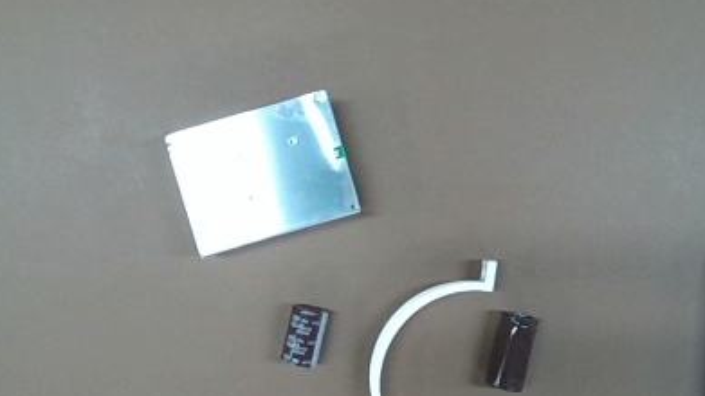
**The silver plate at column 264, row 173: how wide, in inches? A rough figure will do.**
5 inches

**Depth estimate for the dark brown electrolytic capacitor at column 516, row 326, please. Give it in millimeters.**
557 millimeters

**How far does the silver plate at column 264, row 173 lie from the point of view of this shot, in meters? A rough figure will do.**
0.54 meters

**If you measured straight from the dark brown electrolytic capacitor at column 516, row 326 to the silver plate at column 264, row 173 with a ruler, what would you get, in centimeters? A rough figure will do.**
23 centimeters

